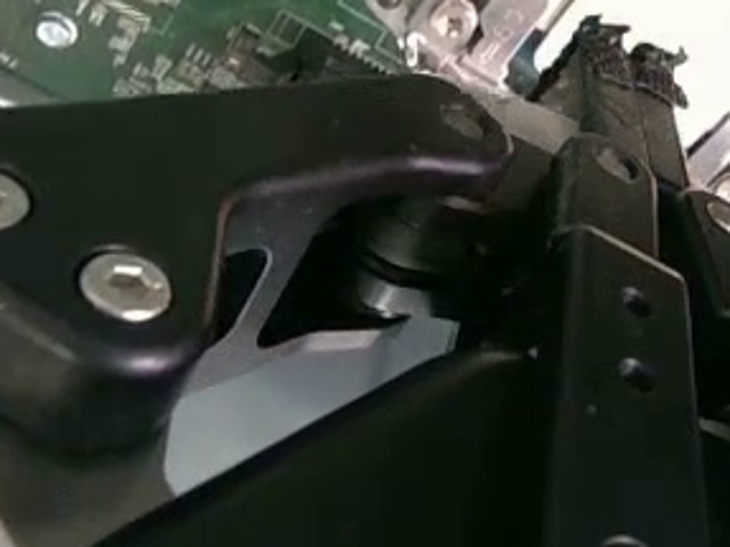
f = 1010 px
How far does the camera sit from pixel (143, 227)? Looking through the camera, pixel (143, 227) is about 0.079 metres away.
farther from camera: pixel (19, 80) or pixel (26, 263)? In this photo, of pixel (19, 80) and pixel (26, 263), the more distant one is pixel (19, 80).
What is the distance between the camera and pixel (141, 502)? The image puts pixel (141, 502) at a depth of 0.074 metres.
